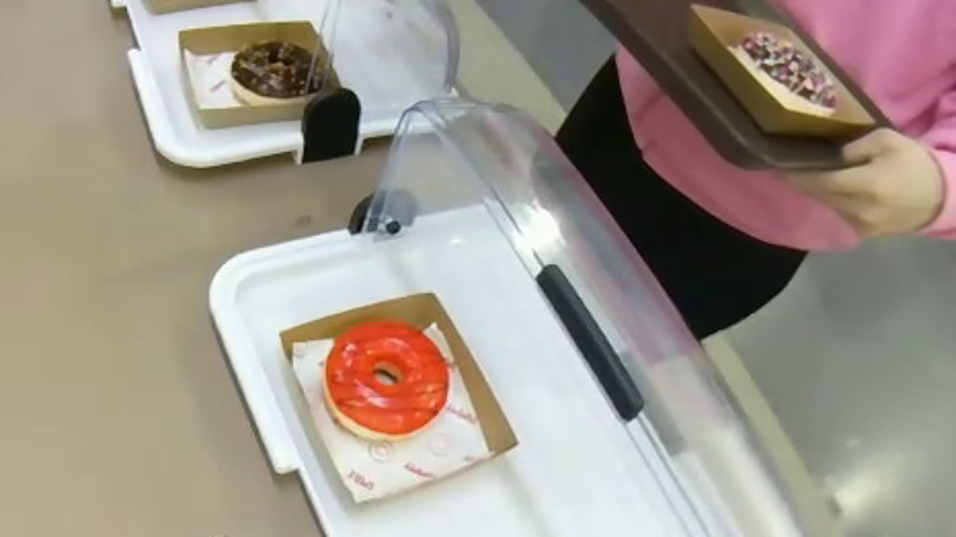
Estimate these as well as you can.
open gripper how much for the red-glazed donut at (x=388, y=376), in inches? 3.4 in
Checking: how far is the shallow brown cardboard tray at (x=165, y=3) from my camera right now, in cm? 71.5 cm
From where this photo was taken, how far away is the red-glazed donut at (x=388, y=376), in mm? 533 mm
